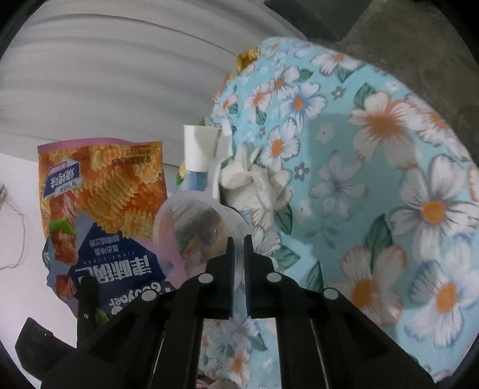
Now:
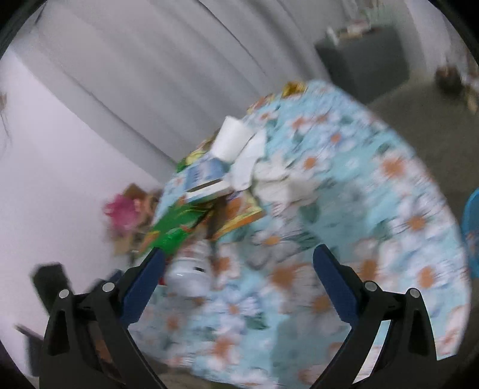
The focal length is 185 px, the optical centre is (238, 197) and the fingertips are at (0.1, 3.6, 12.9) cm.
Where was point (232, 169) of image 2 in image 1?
[207, 181]
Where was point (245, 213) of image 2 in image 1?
[223, 231]
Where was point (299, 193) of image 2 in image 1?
[271, 194]
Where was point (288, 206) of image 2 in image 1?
[264, 212]
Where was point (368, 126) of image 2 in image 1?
[333, 72]
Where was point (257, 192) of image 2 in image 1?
[231, 203]
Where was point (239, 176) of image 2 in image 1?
[210, 190]
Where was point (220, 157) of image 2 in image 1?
[194, 170]
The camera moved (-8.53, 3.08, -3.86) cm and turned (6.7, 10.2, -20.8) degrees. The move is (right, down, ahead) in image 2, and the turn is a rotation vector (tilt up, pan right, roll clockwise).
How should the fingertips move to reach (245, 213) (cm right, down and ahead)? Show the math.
Same point in image 1: (223, 231)
Lens distortion: small
With the camera's turn undone = (223, 231) rotated by (-6.7, -10.2, 20.8) degrees = (173, 241)
Parallax in x = 173 - 245 = -72 px
Pixels from centre = 173 - 238 = -65 px
Depth = (focal length × move right - pixels from centre × move ahead) / parallax = (185 × (-8.53) - (-65) × (-3.86)) / (-72) = (-1578.05 - 250.9) / (-72) = -1828.95 / (-72) = 25.4 cm
Right of the camera = (x - centre x) × depth / focal length = (245 - 238) × 25.4 / 185 = 1.0 cm
Down from the camera = (y - centre y) × depth / focal length = (213 - 197) × 25.4 / 185 = 2.2 cm
Offset = (right, down, depth) - fingertips = (1.0, 2.2, 25.4) - (0.1, 3.6, 12.9) = (0.9, -1.4, 12.5) cm
Would the fingertips close on that exact spot? no
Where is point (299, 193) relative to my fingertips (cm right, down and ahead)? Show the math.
Same point in image 1: (271, 194)
Lens distortion: small
With the camera's turn undone = (271, 194) rotated by (-6.7, -10.2, 20.8) degrees = (234, 221)
Parallax in x = 234 - 299 = -65 px
Pixels from centre = 234 - 238 = -4 px
Depth = (focal length × move right - pixels from centre × move ahead) / parallax = (185 × (-8.53) - (-4) × (-3.86)) / (-65) = (-1578.05 - 15.44) / (-65) = -1593.49 / (-65) = 24.5 cm
Right of the camera ≈ 8.6 cm
Down from the camera ≈ -0.5 cm
Offset = (right, down, depth) - fingertips = (8.6, -0.5, 24.5) - (0.1, 3.6, 12.9) = (8.5, -4.1, 11.6) cm
Would the fingertips close on that exact spot? no
